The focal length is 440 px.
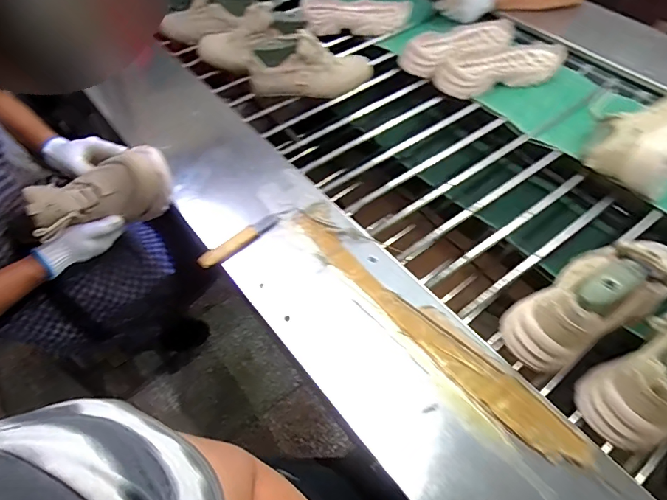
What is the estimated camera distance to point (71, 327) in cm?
79.8

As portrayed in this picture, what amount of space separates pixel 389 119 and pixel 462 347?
2.053ft

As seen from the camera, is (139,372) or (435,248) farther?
(139,372)

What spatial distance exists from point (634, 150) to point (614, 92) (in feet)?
1.200

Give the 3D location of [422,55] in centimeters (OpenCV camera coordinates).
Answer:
(22.3, -49.6, 114.1)

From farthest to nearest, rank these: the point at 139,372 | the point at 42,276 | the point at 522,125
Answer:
1. the point at 139,372
2. the point at 522,125
3. the point at 42,276

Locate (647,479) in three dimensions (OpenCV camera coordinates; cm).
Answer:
(62.5, 46.2, 94.5)

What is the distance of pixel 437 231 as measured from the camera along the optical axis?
851 millimetres

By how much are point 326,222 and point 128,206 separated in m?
0.343

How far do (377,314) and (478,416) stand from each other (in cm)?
19.2

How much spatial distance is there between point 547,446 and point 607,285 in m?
0.223

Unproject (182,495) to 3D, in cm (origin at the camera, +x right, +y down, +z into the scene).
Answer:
(-9.4, 15.4, 26.4)

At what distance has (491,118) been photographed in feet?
3.511

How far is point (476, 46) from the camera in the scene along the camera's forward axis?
1.204 meters

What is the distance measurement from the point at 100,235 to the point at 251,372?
810 mm

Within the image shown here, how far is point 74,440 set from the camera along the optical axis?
0.207 m

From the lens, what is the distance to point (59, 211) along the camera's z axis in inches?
24.86

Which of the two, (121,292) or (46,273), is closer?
(46,273)

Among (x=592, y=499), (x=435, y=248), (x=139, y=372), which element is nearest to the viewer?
(x=592, y=499)

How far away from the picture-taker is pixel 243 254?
0.746 metres

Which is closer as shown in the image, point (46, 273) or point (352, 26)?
point (46, 273)

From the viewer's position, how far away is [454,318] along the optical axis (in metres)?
0.694

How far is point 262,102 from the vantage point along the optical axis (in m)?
1.088
